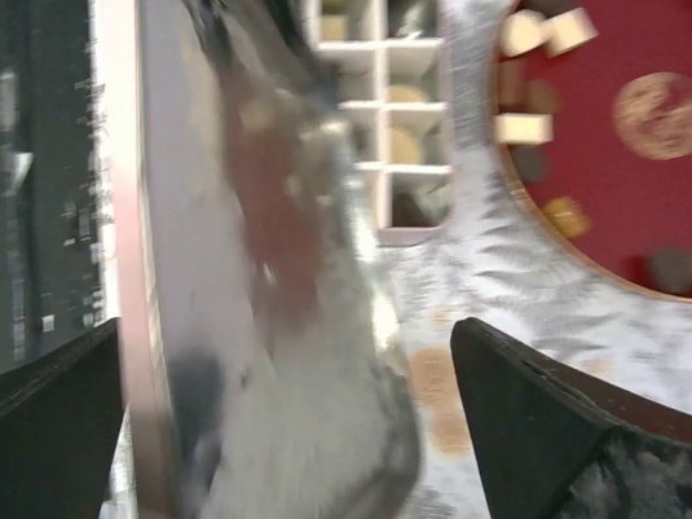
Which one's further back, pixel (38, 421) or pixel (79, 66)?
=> Pixel (79, 66).
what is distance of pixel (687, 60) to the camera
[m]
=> 0.477 m.
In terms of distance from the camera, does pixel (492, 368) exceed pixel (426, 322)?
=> No.
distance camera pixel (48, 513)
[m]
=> 0.094 m.
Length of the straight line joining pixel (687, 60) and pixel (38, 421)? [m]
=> 0.542 m.
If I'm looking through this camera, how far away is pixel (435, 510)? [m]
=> 0.399 m.
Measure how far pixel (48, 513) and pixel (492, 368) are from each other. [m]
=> 0.092 m.
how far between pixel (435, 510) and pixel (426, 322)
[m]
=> 0.132 m.
